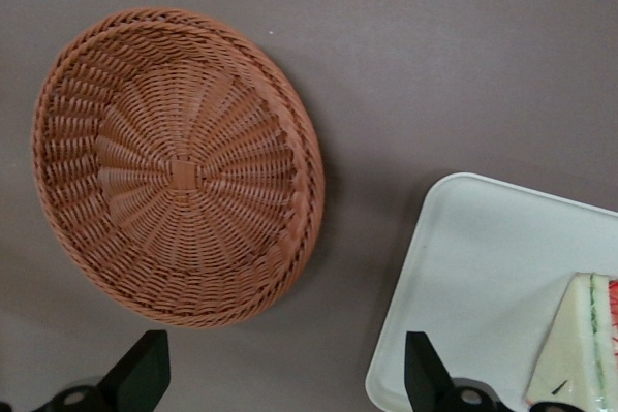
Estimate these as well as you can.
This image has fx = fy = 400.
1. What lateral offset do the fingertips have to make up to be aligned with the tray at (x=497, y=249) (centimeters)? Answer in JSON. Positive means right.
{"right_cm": 18}
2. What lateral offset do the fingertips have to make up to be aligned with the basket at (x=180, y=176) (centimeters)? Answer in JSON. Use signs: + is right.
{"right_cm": -13}
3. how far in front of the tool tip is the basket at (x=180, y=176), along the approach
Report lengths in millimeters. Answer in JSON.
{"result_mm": 255}
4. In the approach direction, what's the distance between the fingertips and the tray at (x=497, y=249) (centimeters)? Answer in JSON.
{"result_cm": 20}
